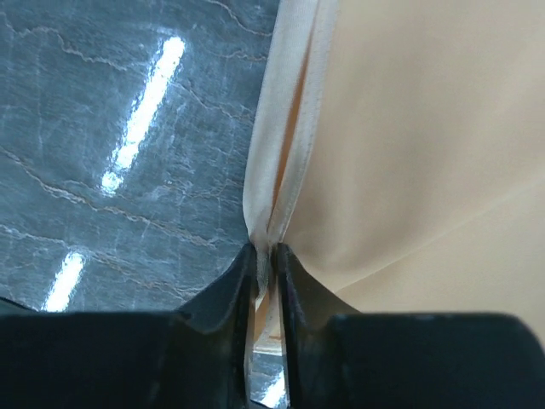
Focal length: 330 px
**Guess how far the point at column 498, row 221 is from the lens. Answer in inches. Roughly is fine. Return JSON.**
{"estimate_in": 6}

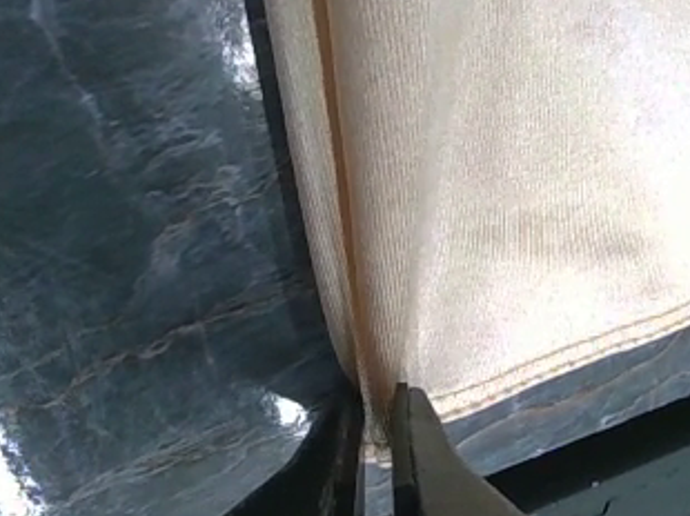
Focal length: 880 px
**Guess how far the point at column 123, row 319 is from the lens. Answer in inches. Roughly is fine. Return JSON.**
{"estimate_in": 5}

